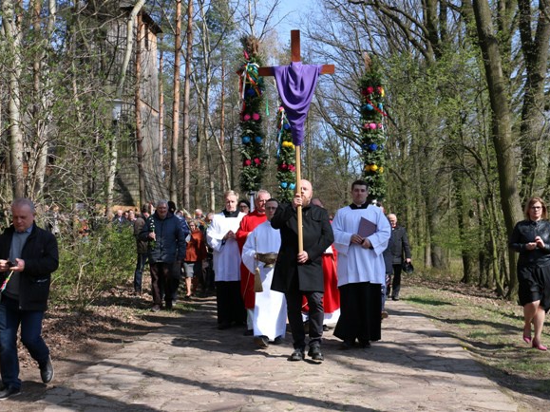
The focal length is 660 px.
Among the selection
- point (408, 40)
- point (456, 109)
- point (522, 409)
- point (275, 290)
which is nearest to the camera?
point (522, 409)

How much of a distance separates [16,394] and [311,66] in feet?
17.0

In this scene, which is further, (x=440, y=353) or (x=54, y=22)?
(x=54, y=22)

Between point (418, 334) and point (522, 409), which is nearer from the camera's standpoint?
point (522, 409)

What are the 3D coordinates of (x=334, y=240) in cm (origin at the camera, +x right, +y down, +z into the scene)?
(78, 45, 857)

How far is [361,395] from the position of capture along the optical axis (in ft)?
19.9

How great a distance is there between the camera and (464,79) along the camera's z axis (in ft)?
52.6

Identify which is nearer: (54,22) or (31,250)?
(31,250)

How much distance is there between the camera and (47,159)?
10.3 metres

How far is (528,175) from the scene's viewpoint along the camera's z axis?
15821 mm

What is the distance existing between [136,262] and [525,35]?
447 inches

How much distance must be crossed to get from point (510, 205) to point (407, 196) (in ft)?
33.6

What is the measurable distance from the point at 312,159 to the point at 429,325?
37.4 meters

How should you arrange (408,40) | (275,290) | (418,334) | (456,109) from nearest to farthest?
(275,290) < (418,334) < (456,109) < (408,40)

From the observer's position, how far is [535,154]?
1557cm

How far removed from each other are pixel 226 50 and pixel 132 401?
3071 centimetres

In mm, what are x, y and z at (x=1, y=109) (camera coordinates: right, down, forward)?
(-4080, -1438, 9872)

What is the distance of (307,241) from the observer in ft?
25.5

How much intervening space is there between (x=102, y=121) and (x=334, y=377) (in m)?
5.78

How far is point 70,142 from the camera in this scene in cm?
995

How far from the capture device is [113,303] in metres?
12.4

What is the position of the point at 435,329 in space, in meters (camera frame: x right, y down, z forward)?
(2.41, 1.86, 9.89)

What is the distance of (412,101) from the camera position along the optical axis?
18.7 meters
